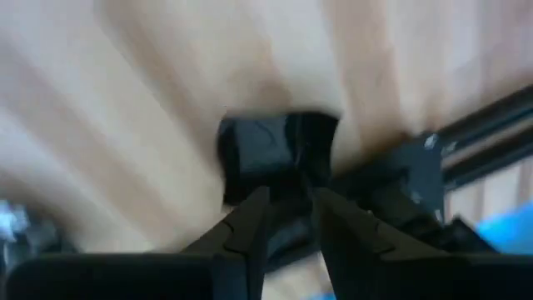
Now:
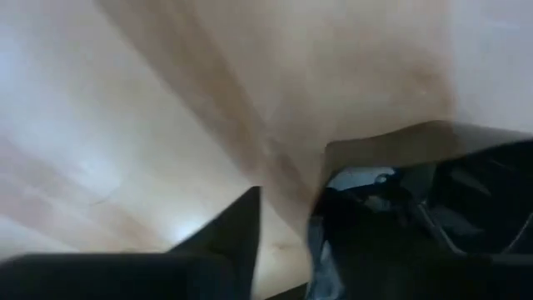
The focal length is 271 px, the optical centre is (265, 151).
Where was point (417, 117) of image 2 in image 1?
[282, 99]
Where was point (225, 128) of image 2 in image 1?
[183, 96]
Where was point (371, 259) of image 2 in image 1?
on the gripper
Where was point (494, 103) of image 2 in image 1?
[320, 95]
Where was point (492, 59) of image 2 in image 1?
[311, 73]
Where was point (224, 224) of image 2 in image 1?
on the gripper
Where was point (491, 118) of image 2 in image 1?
[321, 104]
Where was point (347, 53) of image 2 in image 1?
[241, 64]
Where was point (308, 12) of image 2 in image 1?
[221, 44]
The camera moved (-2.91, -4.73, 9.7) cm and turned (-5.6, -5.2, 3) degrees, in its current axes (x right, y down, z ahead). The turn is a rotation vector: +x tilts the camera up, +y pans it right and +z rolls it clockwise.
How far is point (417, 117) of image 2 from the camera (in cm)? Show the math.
Same point in image 1: (282, 99)
Lens distortion: small
With the camera's turn undone = (282, 99) rotated by (5.6, 5.2, -3) degrees = (304, 69)
Shift in x = 304 − 417 = -113 px
Pixels from centre = 304 − 265 = 39 px
Depth = (focal length × move right − pixels from centre × move ahead) / shift = (271 × (-2.91) − 39 × 9.7) / (-113) = (-788.61 − 378.3) / (-113) = -1166.91 / (-113) = 10.3 cm
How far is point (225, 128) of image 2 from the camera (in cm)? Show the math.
Same point in image 1: (183, 96)
Lens distortion: small
With the camera's turn undone = (183, 96) rotated by (5.6, 5.2, -3) degrees = (204, 73)
Shift in y = 73 − 128 = -55 px
Pixels from centre = 73 − 151 = -78 px
Depth = (focal length × move down − pixels from centre × move ahead) / shift = (271 × (-4.73) − (-78) × 9.7) / (-55) = (-1281.83 − (-756.6)) / (-55) = -525.23 / (-55) = 9.5 cm
